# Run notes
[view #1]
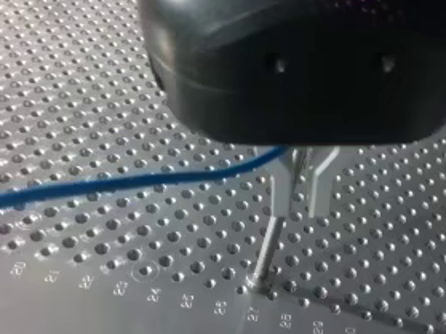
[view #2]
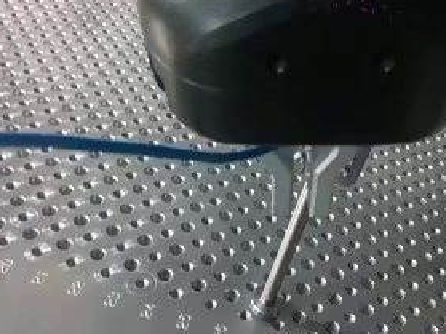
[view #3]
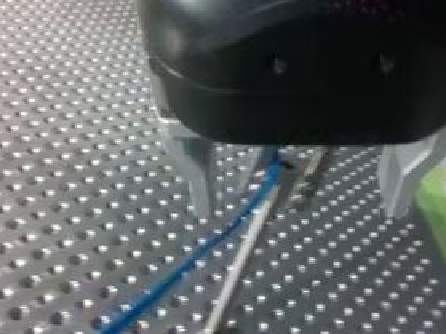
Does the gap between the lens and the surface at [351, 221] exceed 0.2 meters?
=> yes
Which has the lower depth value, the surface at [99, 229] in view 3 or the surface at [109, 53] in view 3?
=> surface at [99, 229] in view 3
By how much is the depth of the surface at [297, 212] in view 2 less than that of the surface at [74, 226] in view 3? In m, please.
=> 0.10
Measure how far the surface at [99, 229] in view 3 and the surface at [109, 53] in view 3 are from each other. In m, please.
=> 0.24
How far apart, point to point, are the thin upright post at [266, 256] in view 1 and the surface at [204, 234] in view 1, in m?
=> 0.06
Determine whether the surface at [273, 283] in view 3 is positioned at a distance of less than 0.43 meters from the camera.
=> yes
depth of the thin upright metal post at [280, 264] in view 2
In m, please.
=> 0.25
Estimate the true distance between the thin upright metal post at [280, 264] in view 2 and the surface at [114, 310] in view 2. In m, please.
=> 0.09
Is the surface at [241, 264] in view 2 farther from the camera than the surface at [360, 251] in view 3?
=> no
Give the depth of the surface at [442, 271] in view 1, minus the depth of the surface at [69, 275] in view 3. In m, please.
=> 0.05
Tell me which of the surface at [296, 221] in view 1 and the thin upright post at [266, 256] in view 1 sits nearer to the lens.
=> thin upright post at [266, 256] in view 1
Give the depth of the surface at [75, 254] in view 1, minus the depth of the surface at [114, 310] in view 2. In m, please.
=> 0.05
